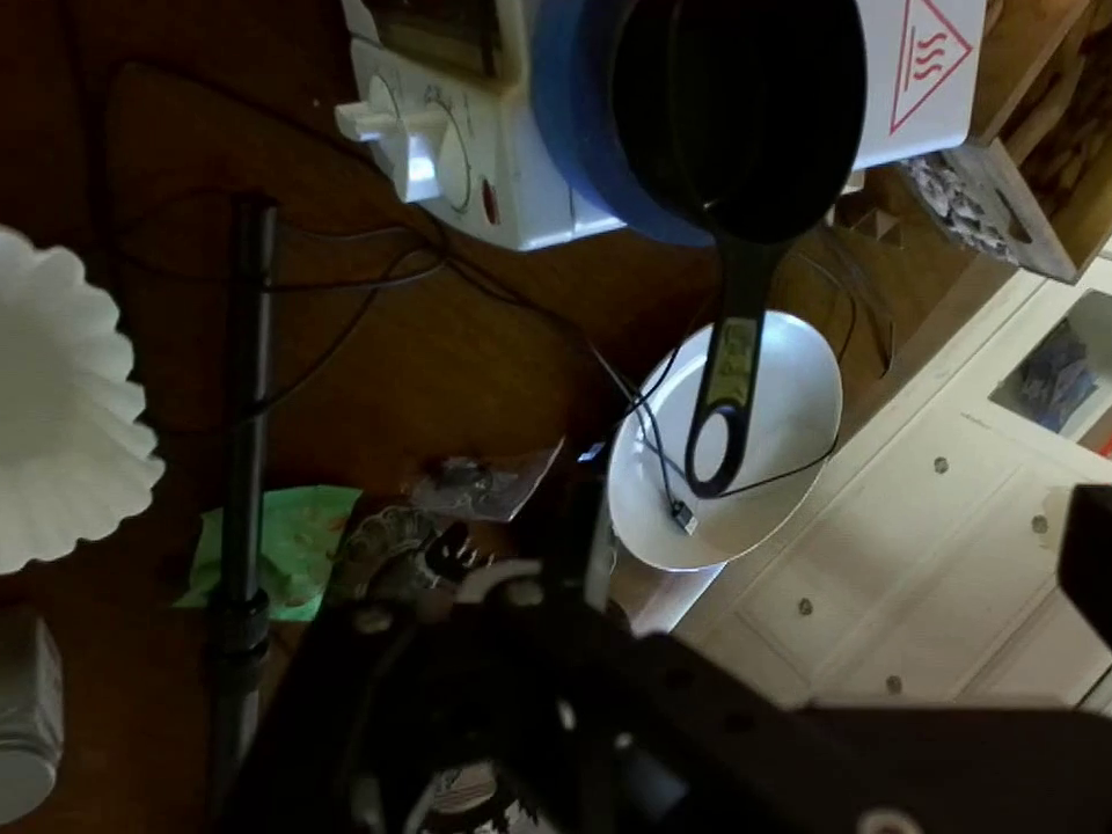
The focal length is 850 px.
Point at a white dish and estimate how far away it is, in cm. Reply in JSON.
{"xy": [41, 465], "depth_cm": 40.3}
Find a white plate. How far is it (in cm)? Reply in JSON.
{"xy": [797, 395], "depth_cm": 68.2}
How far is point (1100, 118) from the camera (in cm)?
67.6
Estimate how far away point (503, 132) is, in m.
0.273
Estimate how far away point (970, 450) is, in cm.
187.8
